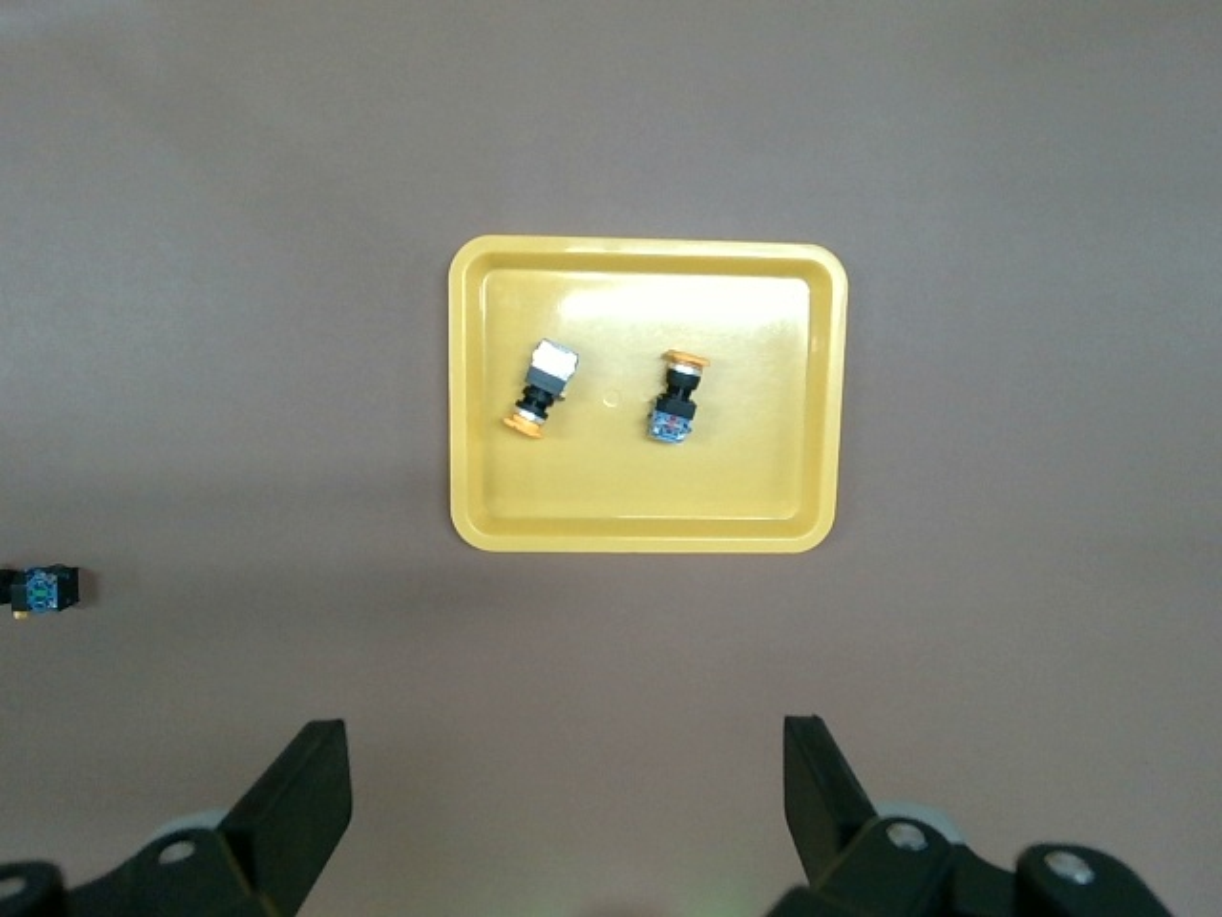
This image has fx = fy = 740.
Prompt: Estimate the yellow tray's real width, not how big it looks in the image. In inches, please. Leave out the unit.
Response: 13.1

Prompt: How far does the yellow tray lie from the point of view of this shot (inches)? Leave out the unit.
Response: 26.2

